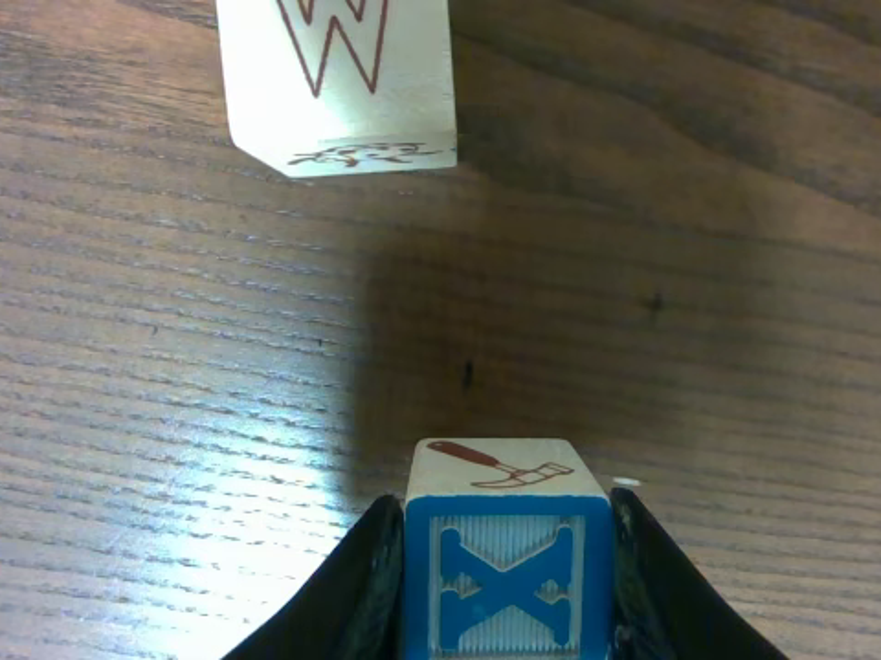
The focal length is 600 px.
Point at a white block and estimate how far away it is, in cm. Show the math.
Pixel: (336, 63)
Edges: (226, 91), (450, 76)
Size in pixels = sqrt((450 - 226)^2 + (91 - 76)^2) = 225 px
Real size: about 3.0 cm
Depth = focal length * real size / size in pixels = 600 * 3.0 / 225 = 8.0 cm
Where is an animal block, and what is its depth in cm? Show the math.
Pixel: (507, 514)
Edges: (406, 550), (612, 550)
Size in pixels = 612 - 406 = 206 px
Real size: about 2.8 cm
Depth = focal length * real size / size in pixels = 600 * 2.8 / 206 = 8.2 cm
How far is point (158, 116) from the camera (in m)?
0.107
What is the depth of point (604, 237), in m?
0.114
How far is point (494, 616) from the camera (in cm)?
8.0
